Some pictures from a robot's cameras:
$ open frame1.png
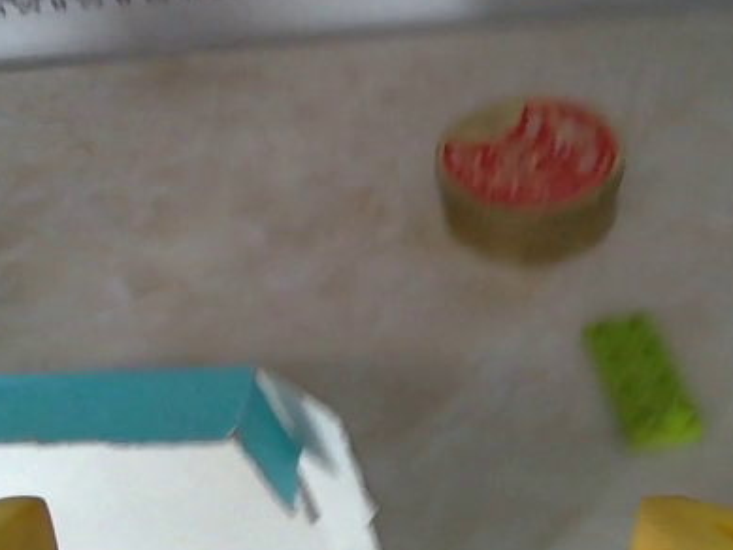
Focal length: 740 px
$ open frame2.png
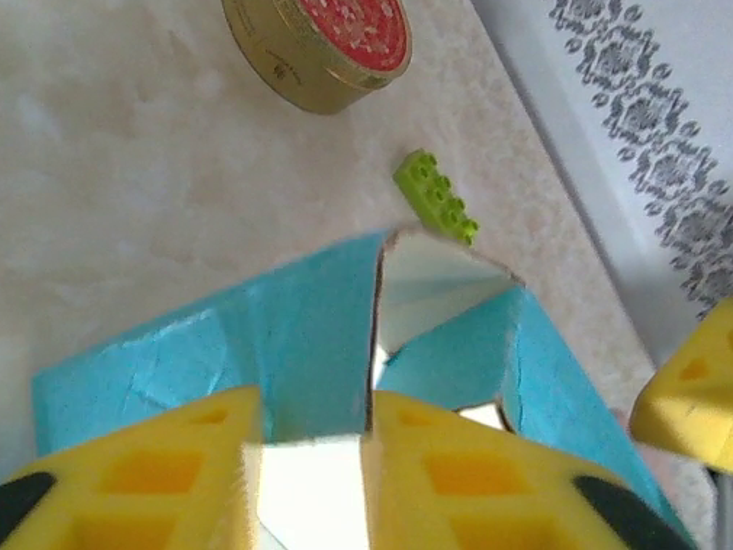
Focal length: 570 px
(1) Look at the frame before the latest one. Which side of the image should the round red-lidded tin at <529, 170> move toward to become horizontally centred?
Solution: Left.
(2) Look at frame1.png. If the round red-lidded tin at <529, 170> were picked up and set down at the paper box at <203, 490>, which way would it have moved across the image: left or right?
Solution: Left.
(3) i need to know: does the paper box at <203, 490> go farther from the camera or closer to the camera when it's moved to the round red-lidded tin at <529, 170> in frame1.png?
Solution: Farther.
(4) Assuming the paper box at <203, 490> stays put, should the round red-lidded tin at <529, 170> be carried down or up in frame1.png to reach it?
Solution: Down.
